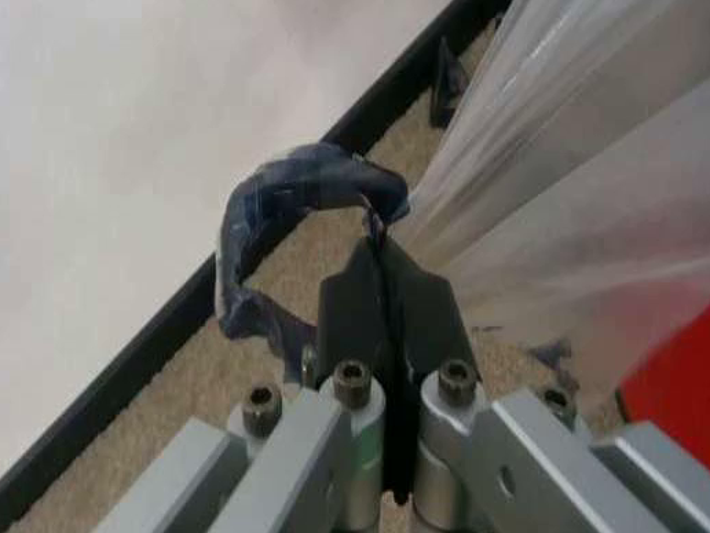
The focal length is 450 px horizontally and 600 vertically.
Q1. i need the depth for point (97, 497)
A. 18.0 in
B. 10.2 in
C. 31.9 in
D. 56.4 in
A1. A

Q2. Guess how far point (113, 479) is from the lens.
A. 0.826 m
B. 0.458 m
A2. B

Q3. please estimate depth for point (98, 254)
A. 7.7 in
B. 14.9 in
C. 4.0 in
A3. B

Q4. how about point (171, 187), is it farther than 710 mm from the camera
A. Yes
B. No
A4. B

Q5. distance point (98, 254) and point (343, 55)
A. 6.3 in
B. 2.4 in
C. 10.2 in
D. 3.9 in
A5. C

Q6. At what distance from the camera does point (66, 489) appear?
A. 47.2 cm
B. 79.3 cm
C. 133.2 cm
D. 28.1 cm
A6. A

